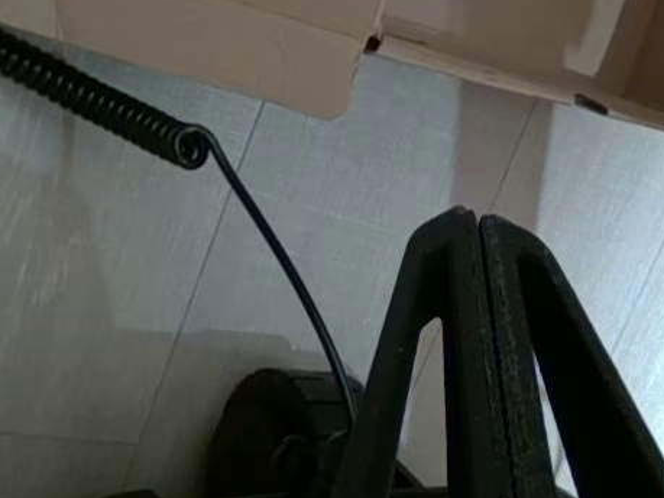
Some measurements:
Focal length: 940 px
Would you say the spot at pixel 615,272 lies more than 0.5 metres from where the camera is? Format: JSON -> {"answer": true}
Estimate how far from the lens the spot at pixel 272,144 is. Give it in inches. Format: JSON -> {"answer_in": 24.0}
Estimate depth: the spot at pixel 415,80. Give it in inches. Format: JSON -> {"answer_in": 25.2}
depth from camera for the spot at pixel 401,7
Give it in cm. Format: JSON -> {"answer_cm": 61.4}
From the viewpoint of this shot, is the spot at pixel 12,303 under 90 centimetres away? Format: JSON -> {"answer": true}
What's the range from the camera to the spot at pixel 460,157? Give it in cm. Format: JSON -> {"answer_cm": 68.0}
